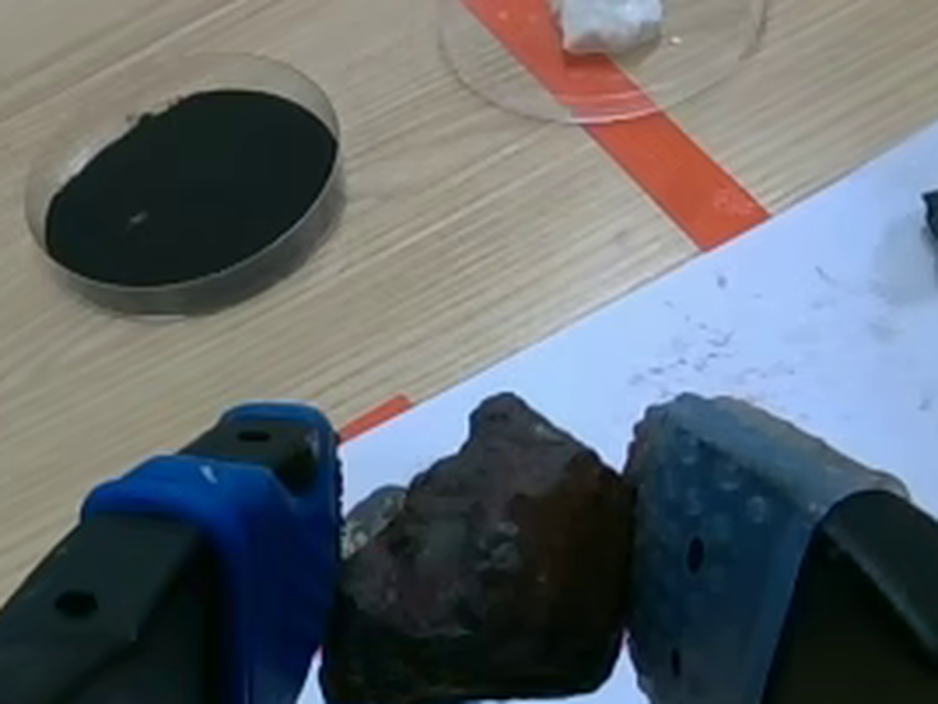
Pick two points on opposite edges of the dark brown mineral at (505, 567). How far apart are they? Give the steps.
Real size: about 3.0 cm
Edge pixels: (347, 535), (629, 593)
Apparent size = sqrt((629 - 347)^2 + (593 - 535)^2) = 288 px
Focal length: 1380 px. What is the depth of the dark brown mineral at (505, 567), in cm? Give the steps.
Depth = focal length * real size / apparent size = 1380 * 3.0 / 288 = 14.4 cm
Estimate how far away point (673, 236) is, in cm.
34.3
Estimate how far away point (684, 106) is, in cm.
36.7
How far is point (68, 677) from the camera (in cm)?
9.3
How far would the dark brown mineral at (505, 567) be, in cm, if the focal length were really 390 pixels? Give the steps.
Depth = focal length * real size / apparent size = 390 * 3.0 / 288 = 4.1 cm
